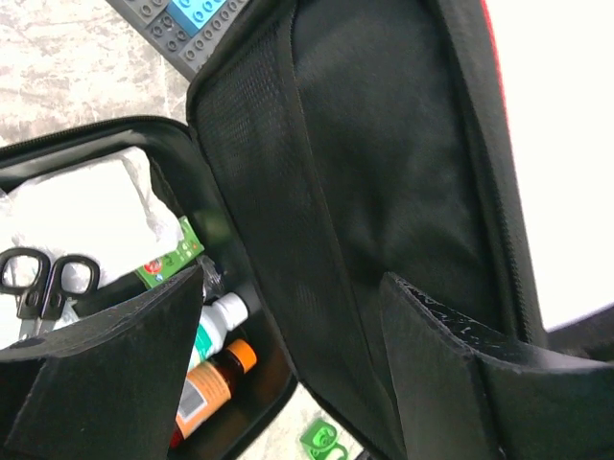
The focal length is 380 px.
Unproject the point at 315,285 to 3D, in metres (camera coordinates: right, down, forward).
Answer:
(0.005, 0.028, 0.199)

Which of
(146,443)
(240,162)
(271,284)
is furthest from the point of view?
(271,284)

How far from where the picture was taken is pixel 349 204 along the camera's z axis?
15.1 centimetres

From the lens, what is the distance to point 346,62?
0.127 meters

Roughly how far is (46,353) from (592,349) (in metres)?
0.189

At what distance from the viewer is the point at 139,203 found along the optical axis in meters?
0.293

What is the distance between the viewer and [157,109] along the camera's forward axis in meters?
0.345

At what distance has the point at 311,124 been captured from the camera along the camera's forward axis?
14.7cm

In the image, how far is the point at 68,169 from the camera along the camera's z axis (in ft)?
0.915

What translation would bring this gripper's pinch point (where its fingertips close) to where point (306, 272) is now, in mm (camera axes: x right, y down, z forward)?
(6, 4, 54)

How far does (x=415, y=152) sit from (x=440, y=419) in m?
0.078

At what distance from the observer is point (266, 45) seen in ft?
0.494

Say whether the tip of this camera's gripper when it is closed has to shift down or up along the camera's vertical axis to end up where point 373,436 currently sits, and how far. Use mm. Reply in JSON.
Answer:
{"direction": "down", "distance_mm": 98}

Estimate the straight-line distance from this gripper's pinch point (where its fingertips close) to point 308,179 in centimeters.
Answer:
4.3

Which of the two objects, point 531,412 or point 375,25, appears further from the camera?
point 375,25

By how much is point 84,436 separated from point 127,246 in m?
0.238

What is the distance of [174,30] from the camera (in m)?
0.346

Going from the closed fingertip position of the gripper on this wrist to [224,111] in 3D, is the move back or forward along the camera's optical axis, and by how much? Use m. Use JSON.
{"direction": "forward", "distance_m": 0.054}

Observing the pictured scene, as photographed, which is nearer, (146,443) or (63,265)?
(146,443)

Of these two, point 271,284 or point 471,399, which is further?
point 271,284

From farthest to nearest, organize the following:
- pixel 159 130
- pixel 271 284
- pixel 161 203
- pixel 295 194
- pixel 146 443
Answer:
1. pixel 161 203
2. pixel 159 130
3. pixel 271 284
4. pixel 295 194
5. pixel 146 443

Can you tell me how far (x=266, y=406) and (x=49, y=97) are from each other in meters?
0.303

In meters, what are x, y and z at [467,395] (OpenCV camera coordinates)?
(0.030, 0.030, 0.068)

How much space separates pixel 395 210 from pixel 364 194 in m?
0.015

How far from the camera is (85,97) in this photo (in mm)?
306

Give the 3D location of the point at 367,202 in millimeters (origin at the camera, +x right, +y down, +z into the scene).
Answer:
(24, -11, 144)

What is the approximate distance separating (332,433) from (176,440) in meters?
0.213
